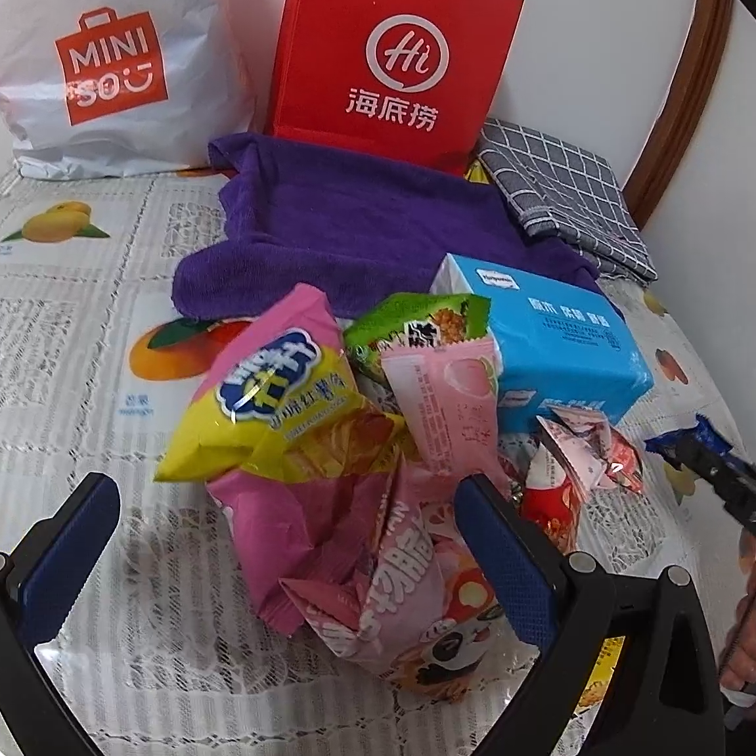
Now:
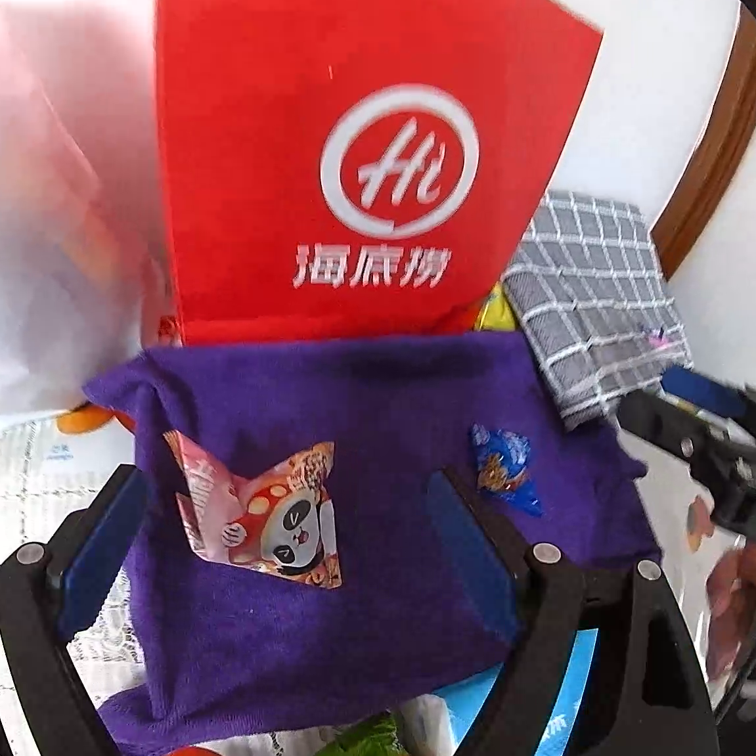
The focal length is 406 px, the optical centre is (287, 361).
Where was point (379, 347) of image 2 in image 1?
[395, 164]
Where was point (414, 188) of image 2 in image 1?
[413, 65]
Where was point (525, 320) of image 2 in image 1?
[495, 175]
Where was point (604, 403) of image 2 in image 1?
[555, 222]
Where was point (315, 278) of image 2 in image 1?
[359, 109]
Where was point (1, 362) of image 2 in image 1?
[178, 97]
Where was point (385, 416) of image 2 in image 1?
[398, 201]
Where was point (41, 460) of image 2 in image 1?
[164, 183]
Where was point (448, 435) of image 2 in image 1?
[441, 220]
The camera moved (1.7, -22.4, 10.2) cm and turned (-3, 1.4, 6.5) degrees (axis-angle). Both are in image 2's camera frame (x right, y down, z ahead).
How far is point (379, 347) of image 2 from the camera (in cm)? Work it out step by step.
Match in image 1: (395, 164)
Lens distortion: too large to triangulate
Depth by eye ≈ 26.1 cm
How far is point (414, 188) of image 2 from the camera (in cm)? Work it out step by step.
Match in image 1: (413, 65)
Lens distortion: too large to triangulate
Depth by eye ≈ 18.3 cm
